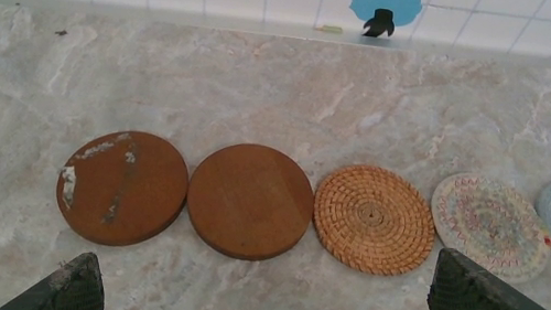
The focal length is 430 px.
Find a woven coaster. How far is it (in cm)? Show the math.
Position in the image: (373, 218)
Endpoints: (314, 220), (432, 220)
Span in pixels = 432 - 314 = 118 px
True span ≈ 10.6 cm
Depth = focal length · true span / span in pixels = 430 · 10.6 / 118 = 38.6 cm
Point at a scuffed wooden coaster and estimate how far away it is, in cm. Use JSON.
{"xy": [123, 185], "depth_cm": 36.6}
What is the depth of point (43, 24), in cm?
51.0
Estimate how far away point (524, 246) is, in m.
0.370
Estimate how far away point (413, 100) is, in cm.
48.5
